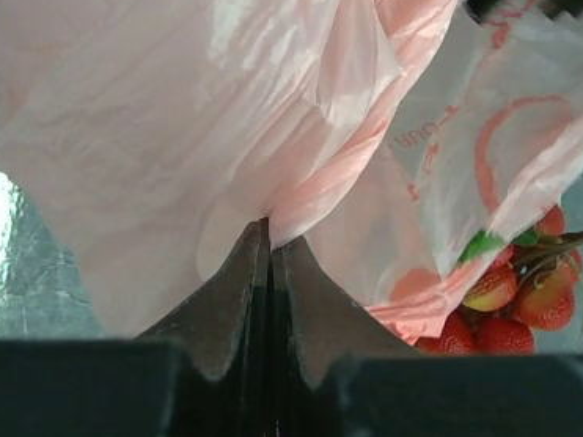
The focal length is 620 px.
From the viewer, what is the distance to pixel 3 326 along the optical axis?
252 mm

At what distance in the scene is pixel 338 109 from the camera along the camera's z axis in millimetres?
141

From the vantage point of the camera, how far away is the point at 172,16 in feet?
0.503

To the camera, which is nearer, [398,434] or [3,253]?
[398,434]

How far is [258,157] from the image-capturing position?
149 millimetres

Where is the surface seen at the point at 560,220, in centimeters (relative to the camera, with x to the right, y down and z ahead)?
(17.0, 0.1, 39.4)

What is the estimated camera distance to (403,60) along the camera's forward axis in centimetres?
14.6

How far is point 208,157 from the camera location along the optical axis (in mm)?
158

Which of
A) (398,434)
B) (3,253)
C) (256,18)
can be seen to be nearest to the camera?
(398,434)

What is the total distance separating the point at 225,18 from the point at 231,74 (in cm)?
1.4

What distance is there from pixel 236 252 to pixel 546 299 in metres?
0.327

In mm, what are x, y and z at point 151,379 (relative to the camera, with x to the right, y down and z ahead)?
(-8, 9, 35)

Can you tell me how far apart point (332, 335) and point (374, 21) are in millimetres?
85

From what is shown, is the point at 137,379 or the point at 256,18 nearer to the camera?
the point at 137,379

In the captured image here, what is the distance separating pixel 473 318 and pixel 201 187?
0.972 ft

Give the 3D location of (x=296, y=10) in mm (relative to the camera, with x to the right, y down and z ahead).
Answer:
(1, -49, 142)

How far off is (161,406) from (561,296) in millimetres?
406

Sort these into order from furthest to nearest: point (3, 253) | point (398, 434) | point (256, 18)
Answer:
point (3, 253)
point (256, 18)
point (398, 434)

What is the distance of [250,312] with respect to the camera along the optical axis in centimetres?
9.4

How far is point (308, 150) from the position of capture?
0.143 m

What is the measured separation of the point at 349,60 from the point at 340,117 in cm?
1.4

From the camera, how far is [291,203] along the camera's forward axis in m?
0.138

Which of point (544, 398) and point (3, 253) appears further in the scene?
point (3, 253)
